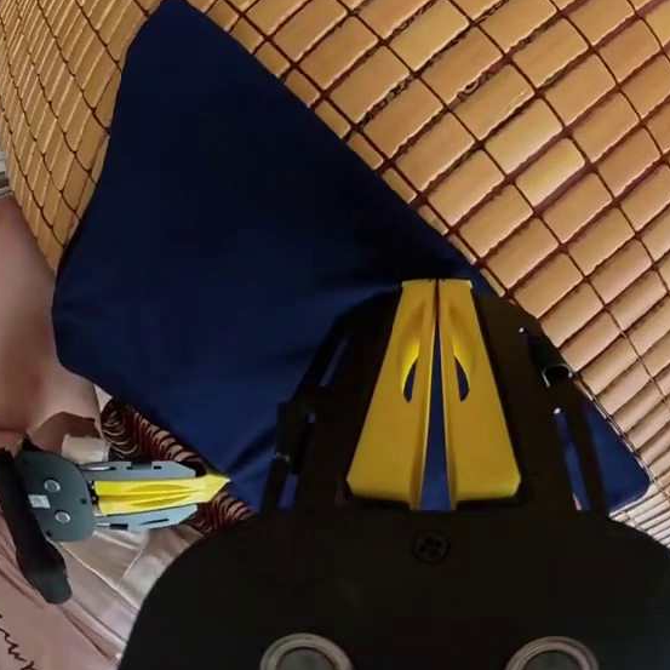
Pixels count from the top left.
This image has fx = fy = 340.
Tell me the distance from the viewpoint to the spot at (493, 132). [centimetres] Just the number.
11
Tell me the distance from the viewpoint to the spot at (276, 61). [centimetres] Just the number.
13
Tell me the distance from the viewpoint to the spot at (600, 40). [centimetres] Just the number.
8
Tell me the distance from the viewpoint to the spot at (519, 12). [centimetres] Just the number.
8
Tell me the distance from the viewpoint to the spot at (596, 194). [centimetres] Just the number.
11
Tell me the distance from the viewpoint to the spot at (467, 67). [centimetres] Just the number.
10
Kindly provide the distance between the spot at (276, 61) and the spot at (600, 222). [centimetres] Just the number.
17
